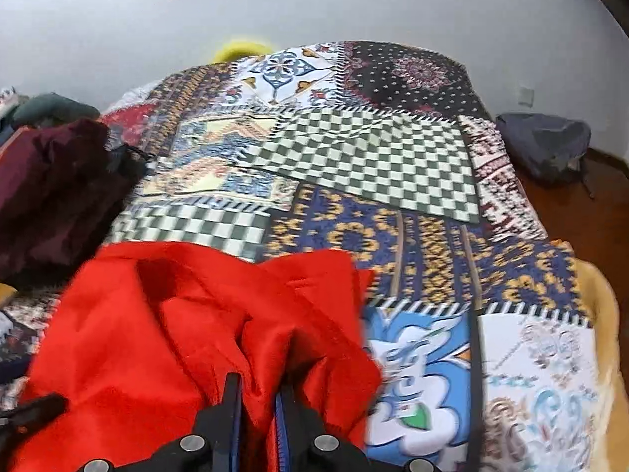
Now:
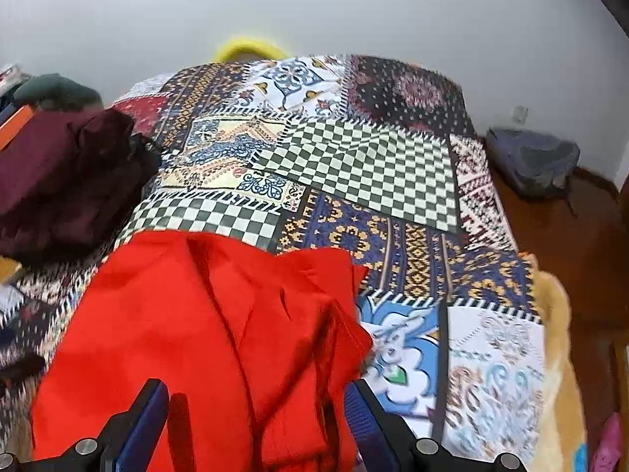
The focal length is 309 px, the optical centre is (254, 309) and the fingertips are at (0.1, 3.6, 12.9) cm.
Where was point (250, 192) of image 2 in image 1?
[233, 193]
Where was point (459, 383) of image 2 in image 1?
[498, 424]
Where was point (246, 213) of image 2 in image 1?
[230, 217]
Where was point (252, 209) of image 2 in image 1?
[236, 211]
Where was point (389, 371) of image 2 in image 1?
[404, 409]
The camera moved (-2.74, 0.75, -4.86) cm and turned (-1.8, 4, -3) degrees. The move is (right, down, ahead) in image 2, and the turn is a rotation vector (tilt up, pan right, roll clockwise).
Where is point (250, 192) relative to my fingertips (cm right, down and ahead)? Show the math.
In image 1: (233, 193)
Lens distortion: small
Without the rotation = (233, 193) rotated by (1.8, -4, 3) degrees = (217, 179)
Shift in x = 217 - 250 = -33 px
Pixels from centre = 217 - 254 = -37 px
Depth = (focal length · move right - pixels from centre · move ahead) / shift = (309 · (-2.74) - (-37) · (-4.86)) / (-33) = (-846.66 - 179.82) / (-33) = -1026.48 / (-33) = 31.1 cm
Right of the camera ≈ -0.5 cm
Down from the camera ≈ -12.4 cm
From the fingertips = (right, down, depth) - fingertips = (-0.5, -12.4, 31.1) - (0.1, 3.6, 12.9) = (-0.6, -16.0, 18.2) cm
Is that point where the fingertips would close? no
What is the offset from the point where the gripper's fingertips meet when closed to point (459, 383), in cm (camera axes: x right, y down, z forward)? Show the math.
In image 1: (498, 424)
Lens distortion: too large to triangulate
Depth ≈ 15.8 cm
Right of the camera ≈ 12.8 cm
Down from the camera ≈ 4.7 cm
From the fingertips = (right, down, depth) - fingertips = (12.8, 4.7, 15.8) - (0.1, 3.6, 12.9) = (12.7, 1.1, 2.9) cm
Is that point where the fingertips would close? no
